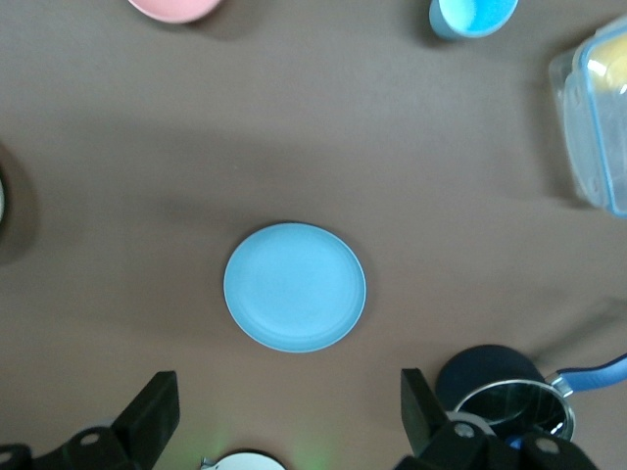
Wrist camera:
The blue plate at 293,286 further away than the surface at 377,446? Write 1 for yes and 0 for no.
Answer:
0
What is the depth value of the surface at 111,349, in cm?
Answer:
61 centimeters
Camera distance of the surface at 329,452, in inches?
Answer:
26 inches
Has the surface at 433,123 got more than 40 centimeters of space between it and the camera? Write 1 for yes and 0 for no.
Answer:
1
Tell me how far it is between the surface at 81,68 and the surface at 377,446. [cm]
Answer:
72 centimeters
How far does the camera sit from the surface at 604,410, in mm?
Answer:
601 millimeters
